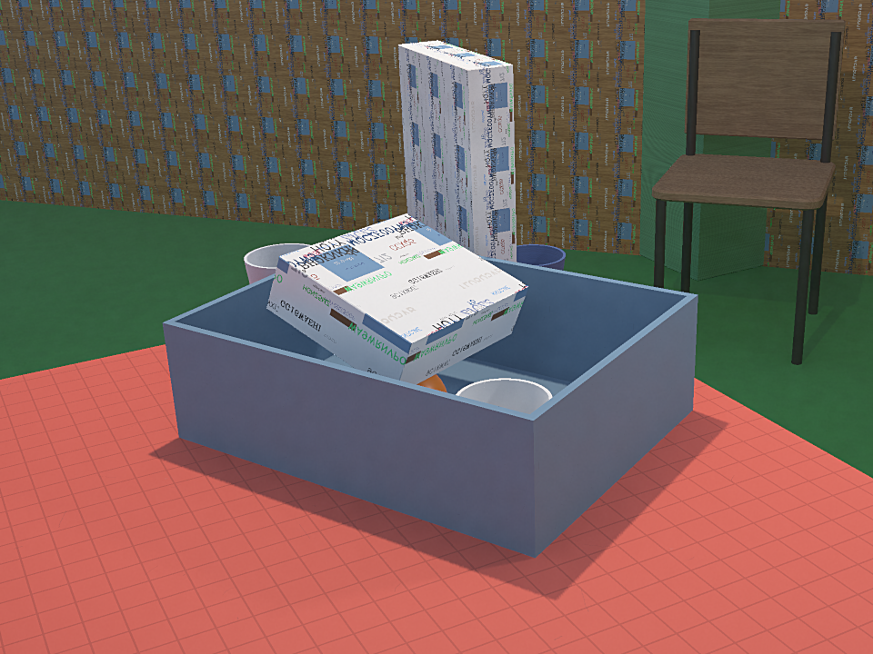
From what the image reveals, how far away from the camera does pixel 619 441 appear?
1.000 m

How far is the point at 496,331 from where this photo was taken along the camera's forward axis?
44.54 inches

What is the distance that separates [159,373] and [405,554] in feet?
1.524

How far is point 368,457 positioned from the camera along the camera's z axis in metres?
0.979

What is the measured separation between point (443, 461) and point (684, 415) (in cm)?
29.8

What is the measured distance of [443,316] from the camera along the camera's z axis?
104.1 centimetres

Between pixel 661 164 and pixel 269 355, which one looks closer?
pixel 269 355

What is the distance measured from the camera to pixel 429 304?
105.2cm

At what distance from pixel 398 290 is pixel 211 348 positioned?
17.7cm

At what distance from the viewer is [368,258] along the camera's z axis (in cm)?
109.4

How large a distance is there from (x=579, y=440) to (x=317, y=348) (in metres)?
0.416

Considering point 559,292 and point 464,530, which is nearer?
point 464,530

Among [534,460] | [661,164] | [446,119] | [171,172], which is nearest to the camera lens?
[534,460]

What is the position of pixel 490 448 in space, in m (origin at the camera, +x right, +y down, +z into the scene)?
(0.042, 0.094, 0.896)

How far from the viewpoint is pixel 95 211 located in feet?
15.861

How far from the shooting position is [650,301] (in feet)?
3.640

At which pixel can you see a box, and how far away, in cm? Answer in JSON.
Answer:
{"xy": [460, 145], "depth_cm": 121.8}

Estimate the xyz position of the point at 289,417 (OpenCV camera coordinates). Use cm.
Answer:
(-12.9, 7.9, 102.1)
